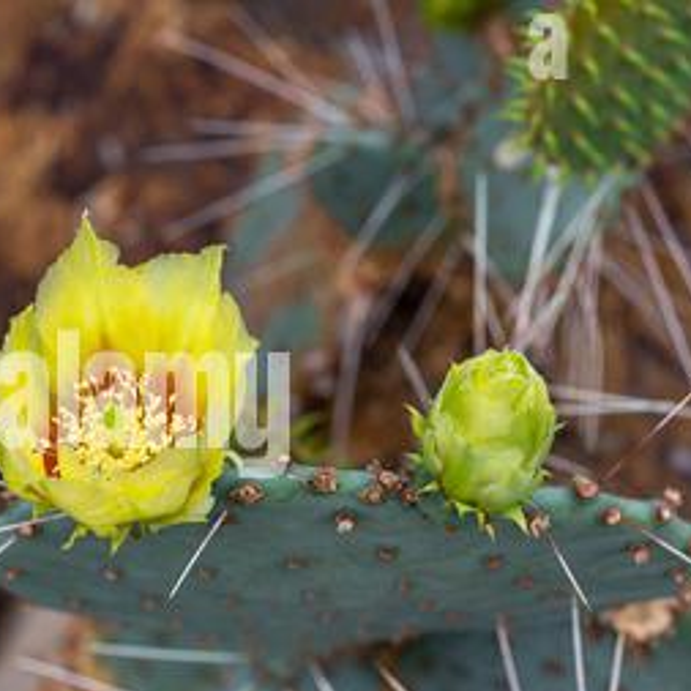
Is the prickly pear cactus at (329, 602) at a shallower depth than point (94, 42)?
yep

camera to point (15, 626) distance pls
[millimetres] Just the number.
756

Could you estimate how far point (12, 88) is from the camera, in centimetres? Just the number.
80.5

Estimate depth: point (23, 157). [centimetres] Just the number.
79.2

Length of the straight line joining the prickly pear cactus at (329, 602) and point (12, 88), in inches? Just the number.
12.5

